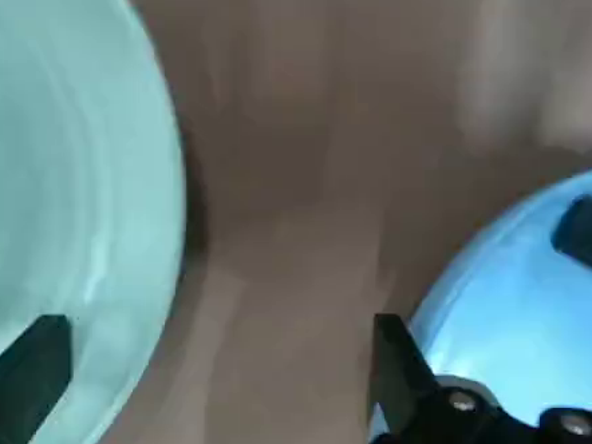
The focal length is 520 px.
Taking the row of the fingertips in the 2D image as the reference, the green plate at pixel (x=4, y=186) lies above it.
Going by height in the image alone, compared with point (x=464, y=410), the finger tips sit higher.
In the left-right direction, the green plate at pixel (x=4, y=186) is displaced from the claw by 59mm left.
